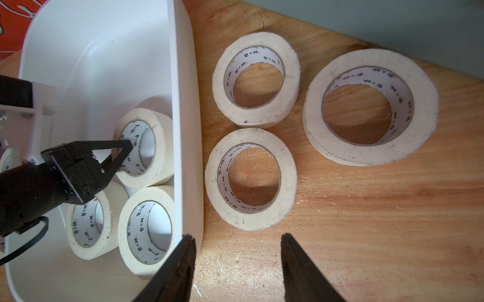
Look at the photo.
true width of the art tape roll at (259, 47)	4.6 in
